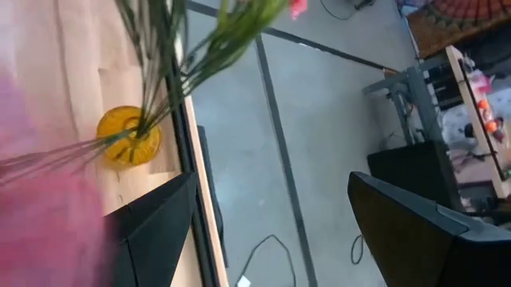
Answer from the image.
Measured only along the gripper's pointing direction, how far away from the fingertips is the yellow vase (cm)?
Approximately 18.4 centimetres
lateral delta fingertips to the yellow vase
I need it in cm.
Left 16.2 centimetres
